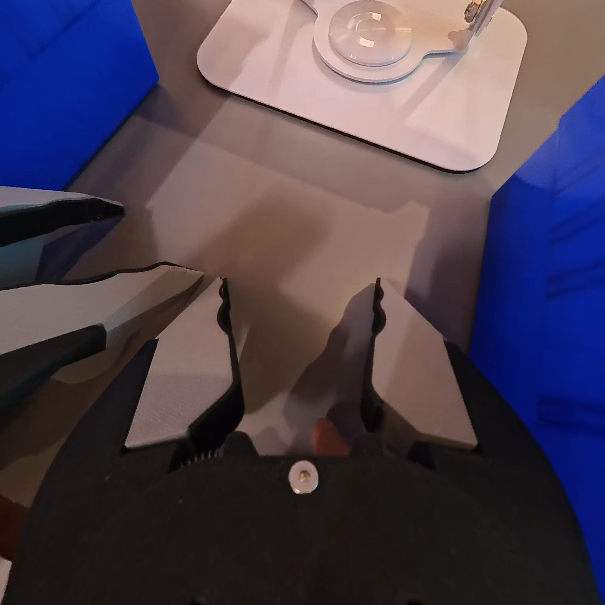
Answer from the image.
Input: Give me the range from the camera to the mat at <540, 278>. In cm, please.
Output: 10.7 cm.
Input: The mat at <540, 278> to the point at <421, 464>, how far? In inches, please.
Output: 3.9 in.
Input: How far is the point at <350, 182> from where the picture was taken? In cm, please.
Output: 17.1 cm.
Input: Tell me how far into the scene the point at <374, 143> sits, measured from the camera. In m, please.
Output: 0.176 m.
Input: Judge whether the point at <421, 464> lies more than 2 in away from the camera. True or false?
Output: True.
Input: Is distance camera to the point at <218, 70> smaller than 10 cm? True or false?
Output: False.
